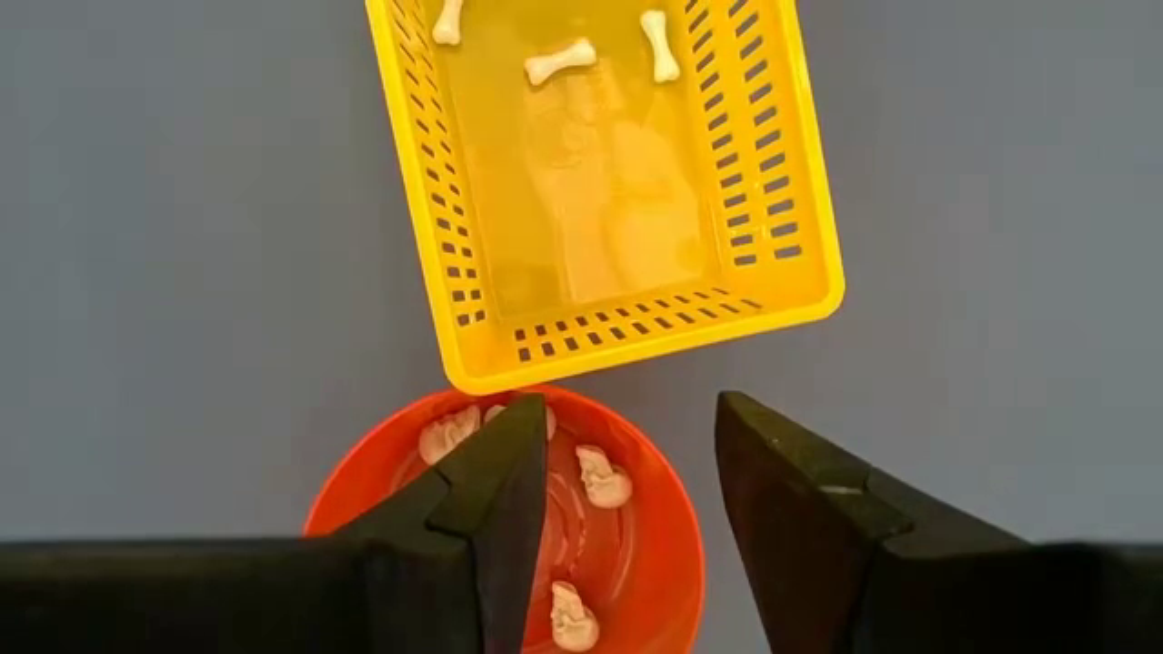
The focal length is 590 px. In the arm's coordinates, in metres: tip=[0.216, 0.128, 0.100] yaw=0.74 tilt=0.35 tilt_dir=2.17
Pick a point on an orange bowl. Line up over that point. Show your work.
Orange bowl: pixel (624, 553)
Going straight down, the gripper lands at: (591, 375)
Offset right in the picture ≈ 0.011 m
Offset up in the picture ≈ -0.063 m
Picture right, in the arm's axes = (cos(yaw), sin(yaw)) = (cos(0.74), sin(0.74)) = (0.738, 0.674)
Picture up, in the arm's axes = (-sin(yaw), cos(yaw)) = (-0.674, 0.738)
Move = offset right * picture right + offset up * picture up = 0.011 * (0.738, 0.674) + (-0.063) * (-0.674, 0.738) = (0.051, -0.039) m
Target = tip + move = (0.216, 0.128) + (0.051, -0.039) = (0.267, 0.089) m
Distance to move = sqrt(0.051^2 + (-0.039)^2) = 0.064 m
Lined up before the move (within 0.02 m)? 0.064 >= 0.02, so no
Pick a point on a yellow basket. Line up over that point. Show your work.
Yellow basket: pixel (620, 202)
Going straight down, the gripper lands at: (591, 375)
Offset right in the picture ≈ 0.009 m
Offset up in the picture ≈ 0.062 m
Picture right, in the arm's axes = (cos(yaw), sin(yaw)) = (cos(0.74), sin(0.74)) = (0.738, 0.674)
Picture up, in the arm's axes = (-sin(yaw), cos(yaw)) = (-0.674, 0.738)
Move = offset right * picture right + offset up * picture up = 0.009 * (0.738, 0.674) + 0.062 * (-0.674, 0.738) = (-0.035, 0.052) m
Target = tip + move = (0.216, 0.128) + (-0.035, 0.052) = (0.181, 0.180) m
Distance to move = sqrt((-0.035)^2 + 0.052^2) = 0.063 m
Lined up before the move (within 0.02 m)? 0.063 >= 0.02, so no
